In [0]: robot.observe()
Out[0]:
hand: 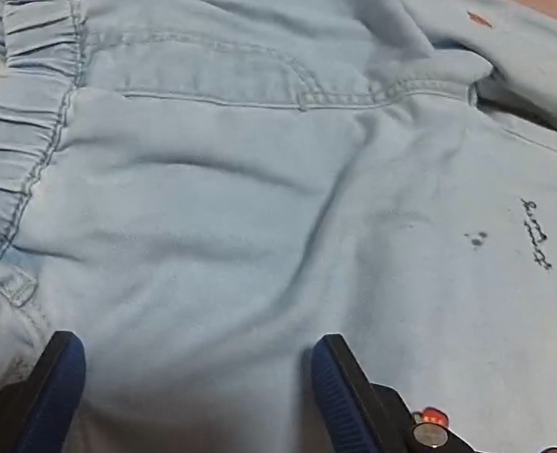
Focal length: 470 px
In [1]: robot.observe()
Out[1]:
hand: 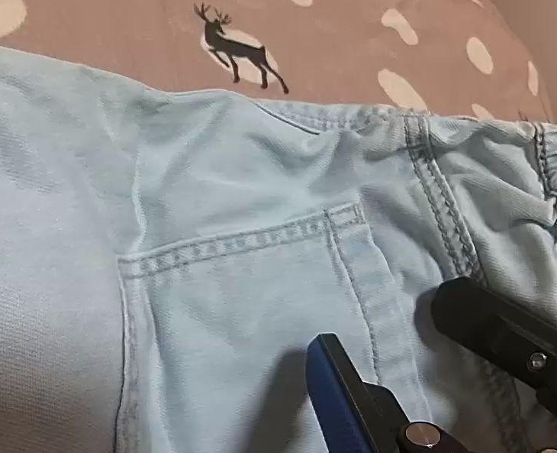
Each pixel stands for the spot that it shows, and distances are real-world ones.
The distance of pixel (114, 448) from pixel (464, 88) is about 0.622 meters.
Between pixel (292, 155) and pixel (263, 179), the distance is 0.013 meters.
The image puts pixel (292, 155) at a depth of 0.139 meters.
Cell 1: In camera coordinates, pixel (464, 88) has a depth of 0.584 meters.
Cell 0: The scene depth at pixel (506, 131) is 0.191 meters.
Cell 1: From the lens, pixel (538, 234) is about 0.130 meters away.
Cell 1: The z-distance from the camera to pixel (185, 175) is 0.124 meters.
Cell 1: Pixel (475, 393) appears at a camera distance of 0.130 meters.
